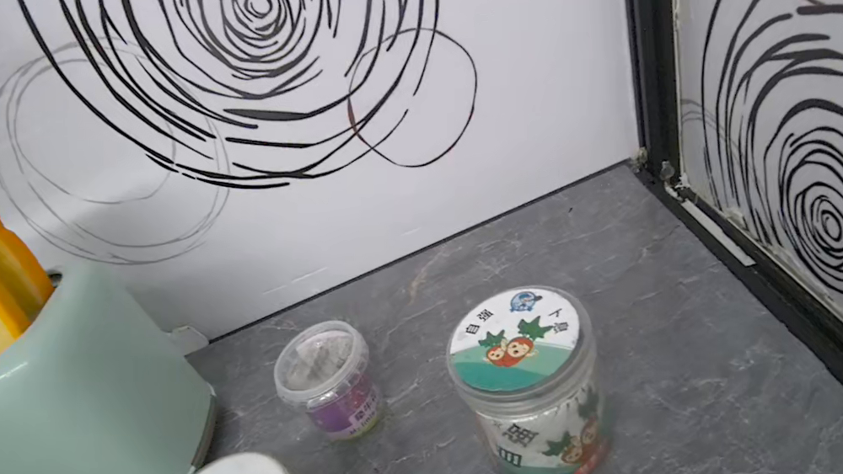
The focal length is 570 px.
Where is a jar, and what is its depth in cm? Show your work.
Position in the image: (524, 340)
Edge pixels: (463, 398), (596, 376)
Size in the image = √((596 - 463)² + (398 - 376)²) = 135 px
Physical size ≈ 7.1 cm
Depth = focal length × physical size / size in the image = 570 × 7.1 / 135 = 30.0 cm
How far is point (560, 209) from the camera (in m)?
0.534
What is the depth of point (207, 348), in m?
0.572
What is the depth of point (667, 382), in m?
0.366
